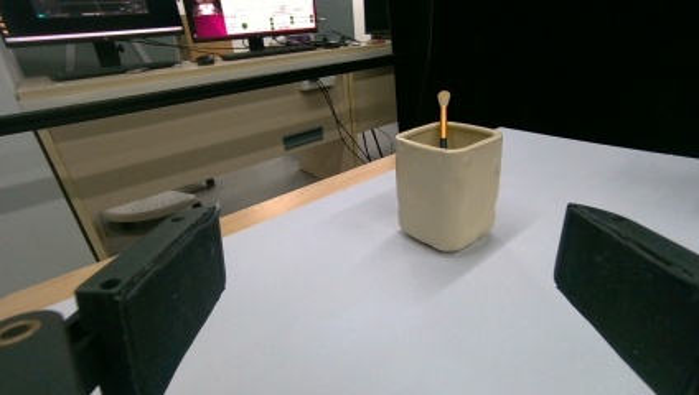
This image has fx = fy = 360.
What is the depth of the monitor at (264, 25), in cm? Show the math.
Actual span ≈ 59.0 cm
Edges: (190, 25), (317, 25)
Apparent span = 317 - 190 = 127 px
Distance from the camera = focal length × actual span / apparent span = 360 × 59.0 / 127 = 167.2 cm
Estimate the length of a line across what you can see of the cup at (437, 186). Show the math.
Actual span ≈ 9.6 cm
Edges: (398, 186), (498, 186)
Apparent span = 498 - 398 = 100 px
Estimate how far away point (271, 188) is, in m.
2.079
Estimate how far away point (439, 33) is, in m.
1.349
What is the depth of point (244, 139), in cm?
147.6
